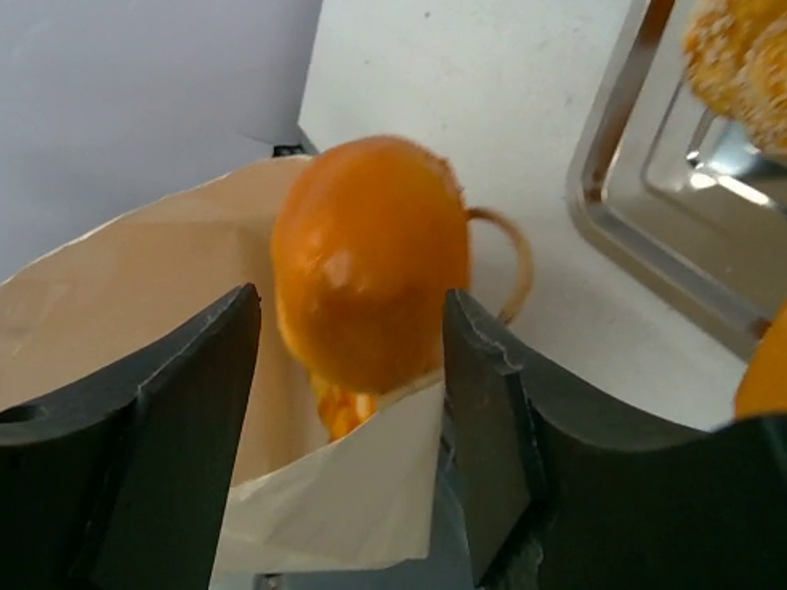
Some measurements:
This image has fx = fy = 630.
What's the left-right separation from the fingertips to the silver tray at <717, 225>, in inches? Best guess: 6.8 inches right.
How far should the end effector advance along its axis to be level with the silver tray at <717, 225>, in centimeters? Still 11.5 centimeters.
